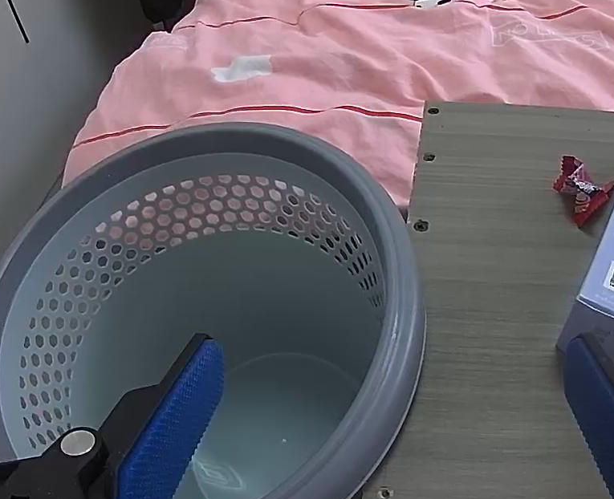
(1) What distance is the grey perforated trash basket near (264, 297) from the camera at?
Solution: 41.9 cm
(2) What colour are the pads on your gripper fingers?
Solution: Blue
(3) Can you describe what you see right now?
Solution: I see a grey basket with holes around its upper side, next to a wooden board holding a small red wrapped item and part of a box, with pink fabric behind them.
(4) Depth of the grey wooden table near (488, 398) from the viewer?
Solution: 20.1 cm
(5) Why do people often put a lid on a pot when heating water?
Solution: A lid keeps heat and steam in, so the water boils sooner.
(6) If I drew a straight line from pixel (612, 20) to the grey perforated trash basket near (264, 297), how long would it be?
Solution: 52.1 cm
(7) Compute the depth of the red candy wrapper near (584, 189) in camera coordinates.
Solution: 24.3 cm
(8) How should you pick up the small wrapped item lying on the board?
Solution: Close the gripper gently around its middle so that it doesn't get crushed or slip away.
